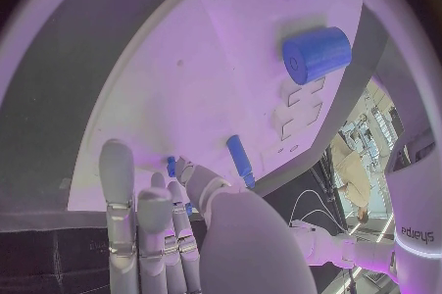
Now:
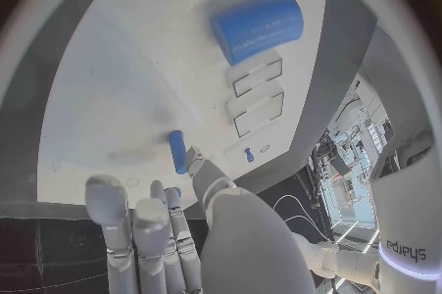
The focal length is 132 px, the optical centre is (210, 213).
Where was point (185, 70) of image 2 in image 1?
[254, 79]
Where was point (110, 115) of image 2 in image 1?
[177, 114]
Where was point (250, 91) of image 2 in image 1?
[298, 102]
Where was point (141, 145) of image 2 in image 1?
[197, 147]
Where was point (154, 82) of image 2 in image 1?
[227, 87]
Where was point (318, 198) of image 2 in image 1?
[333, 191]
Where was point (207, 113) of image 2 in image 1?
[259, 119]
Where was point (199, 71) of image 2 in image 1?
[264, 82]
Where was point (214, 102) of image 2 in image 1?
[267, 109]
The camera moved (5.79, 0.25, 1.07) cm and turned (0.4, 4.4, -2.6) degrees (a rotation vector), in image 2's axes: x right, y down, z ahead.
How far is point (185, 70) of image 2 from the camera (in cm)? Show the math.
Same point in image 1: (254, 79)
Lens distortion: too large to triangulate
Estimated depth ≈ 8.5 cm
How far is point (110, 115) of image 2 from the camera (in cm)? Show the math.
Same point in image 1: (177, 114)
Lens distortion: too large to triangulate
Estimated depth ≈ 8.7 cm
